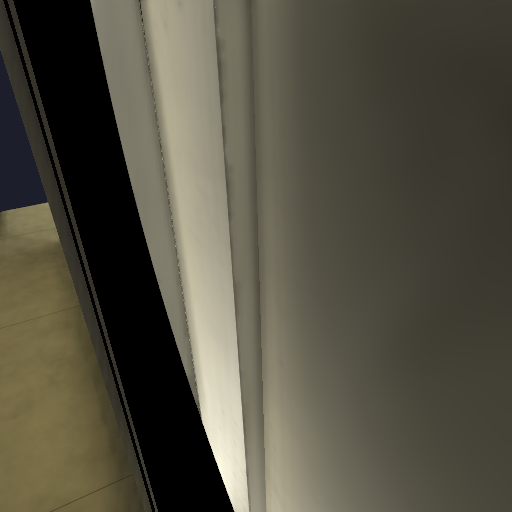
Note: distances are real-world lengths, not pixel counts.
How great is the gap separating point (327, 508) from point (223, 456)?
0.159 metres

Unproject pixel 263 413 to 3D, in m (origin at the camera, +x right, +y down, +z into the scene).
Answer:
(0.005, 0.099, 0.260)

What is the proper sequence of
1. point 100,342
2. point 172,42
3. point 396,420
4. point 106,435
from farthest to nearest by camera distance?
point 106,435 → point 100,342 → point 172,42 → point 396,420

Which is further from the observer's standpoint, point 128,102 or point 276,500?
point 276,500

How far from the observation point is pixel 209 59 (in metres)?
0.157

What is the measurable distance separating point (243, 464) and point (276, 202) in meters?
0.204

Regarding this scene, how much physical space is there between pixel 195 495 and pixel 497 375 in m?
0.087

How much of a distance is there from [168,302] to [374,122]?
0.759 ft

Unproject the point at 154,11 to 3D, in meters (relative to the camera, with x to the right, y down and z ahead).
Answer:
(-0.050, -0.119, 0.201)

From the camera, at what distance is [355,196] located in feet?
0.401

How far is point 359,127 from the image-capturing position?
0.113 meters

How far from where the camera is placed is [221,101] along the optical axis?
0.158 m

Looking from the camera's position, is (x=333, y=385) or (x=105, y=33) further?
(x=105, y=33)

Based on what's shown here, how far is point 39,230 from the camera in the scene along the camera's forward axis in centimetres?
333.3

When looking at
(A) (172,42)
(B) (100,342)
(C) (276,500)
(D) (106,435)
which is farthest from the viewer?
(D) (106,435)

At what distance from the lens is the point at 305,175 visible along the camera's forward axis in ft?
0.472

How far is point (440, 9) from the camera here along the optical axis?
8.3 centimetres

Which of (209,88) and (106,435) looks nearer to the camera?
(209,88)

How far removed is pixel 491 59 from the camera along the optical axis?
76mm

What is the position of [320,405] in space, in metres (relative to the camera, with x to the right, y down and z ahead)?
(0.028, 0.066, 0.182)

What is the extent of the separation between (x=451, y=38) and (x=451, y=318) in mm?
62

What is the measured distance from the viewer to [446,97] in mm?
87

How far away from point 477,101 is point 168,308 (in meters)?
0.262
